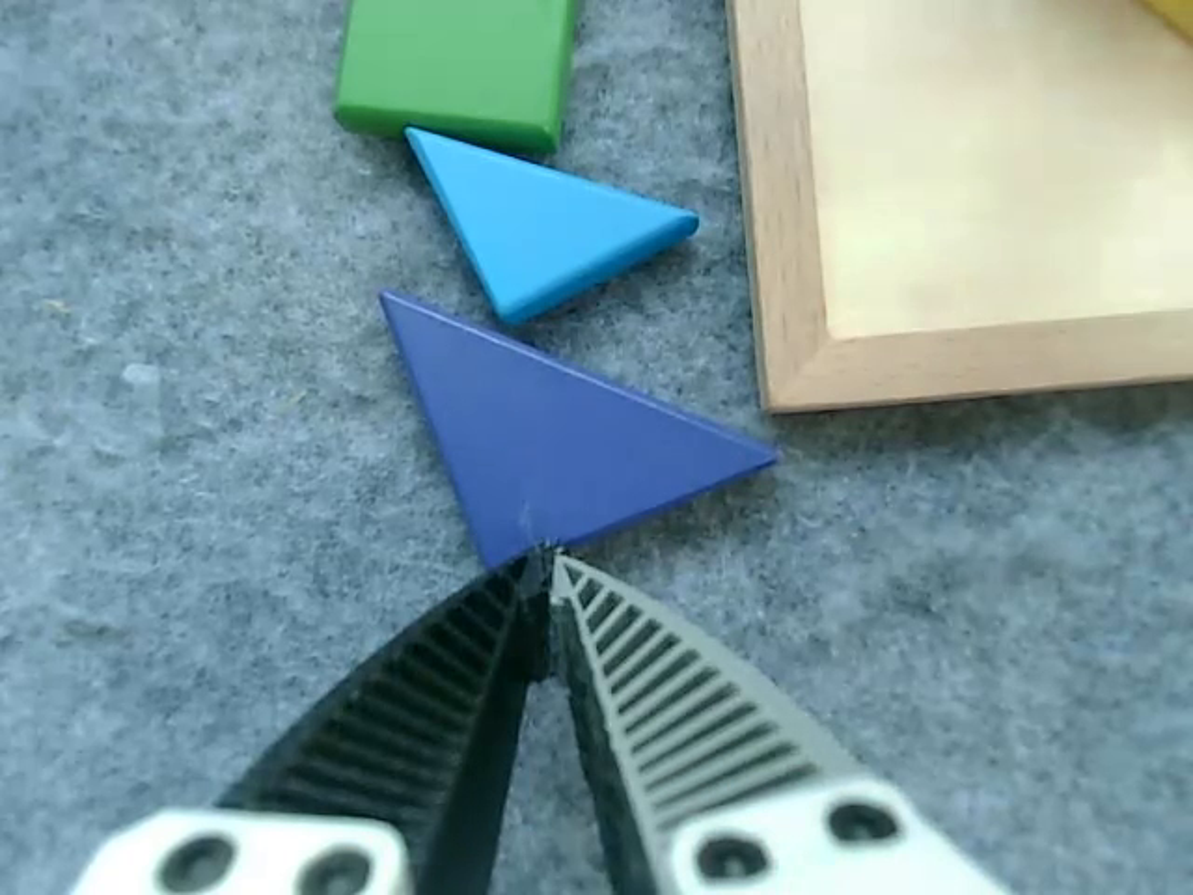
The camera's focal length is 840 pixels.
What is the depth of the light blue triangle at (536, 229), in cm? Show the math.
Actual span ~ 2.4 cm
Endpoints: (508, 323), (555, 169)
Span in pixels = sqrt((555 - 508)**2 + (323 - 169)**2) = 161 px
Depth = focal length * actual span / span in pixels = 840 * 2.4 / 161 = 12.5 cm
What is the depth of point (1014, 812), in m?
0.125
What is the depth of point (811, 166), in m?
0.126
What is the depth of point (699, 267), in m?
0.134
